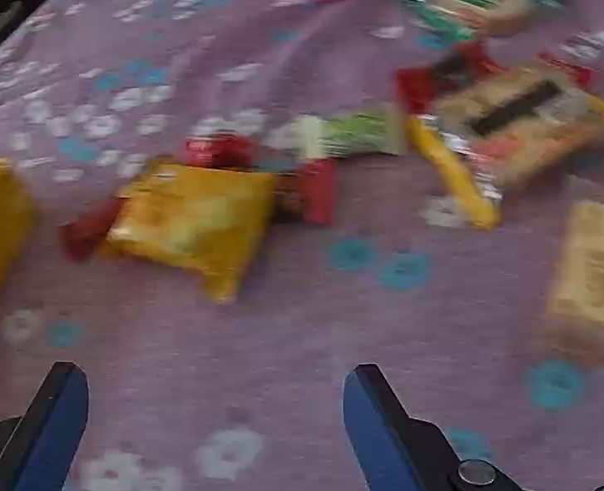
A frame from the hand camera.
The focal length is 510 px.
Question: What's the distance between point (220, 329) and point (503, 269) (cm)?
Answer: about 13.4 cm

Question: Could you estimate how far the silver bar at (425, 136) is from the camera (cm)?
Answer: No silver bar in view, so I can't say.

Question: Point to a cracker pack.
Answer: (524, 121)

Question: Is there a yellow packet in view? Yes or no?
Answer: yes

